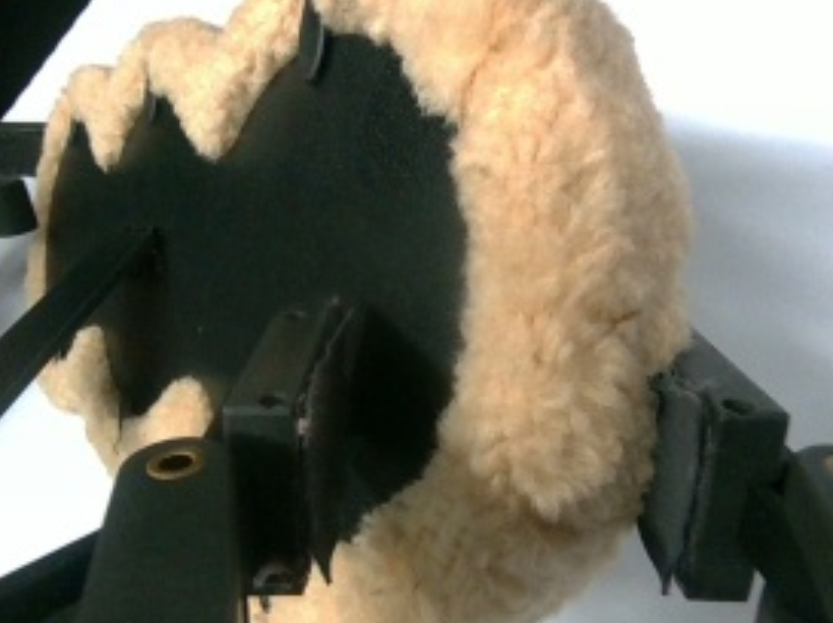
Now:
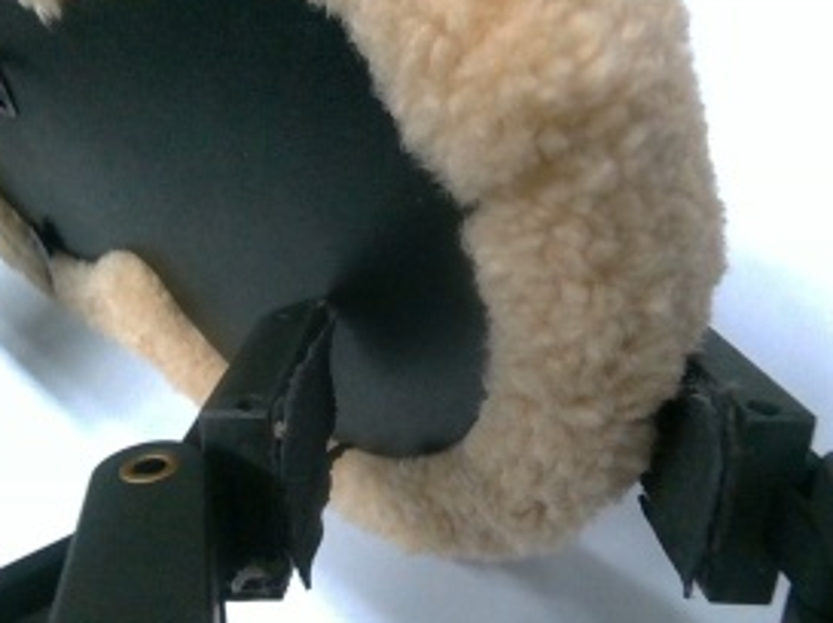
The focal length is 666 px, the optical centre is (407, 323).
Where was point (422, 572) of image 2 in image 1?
hidden
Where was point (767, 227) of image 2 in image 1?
out of view
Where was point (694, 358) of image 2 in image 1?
on the gripper
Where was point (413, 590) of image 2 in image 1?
hidden
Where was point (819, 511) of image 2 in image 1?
on the gripper
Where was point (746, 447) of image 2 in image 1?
on the gripper
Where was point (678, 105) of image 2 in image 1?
moved
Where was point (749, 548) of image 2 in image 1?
on the gripper
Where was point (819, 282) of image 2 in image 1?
out of view
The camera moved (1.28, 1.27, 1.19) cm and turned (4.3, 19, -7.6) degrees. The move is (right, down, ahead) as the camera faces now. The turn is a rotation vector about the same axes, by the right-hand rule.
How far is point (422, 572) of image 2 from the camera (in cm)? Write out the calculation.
Match in image 1: hidden, so can't triangulate
Depth by eye ≈ 13.8 cm
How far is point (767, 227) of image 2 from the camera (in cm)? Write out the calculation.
Match in image 1: out of view, so can't triangulate
Depth by eye ≈ 16.5 cm
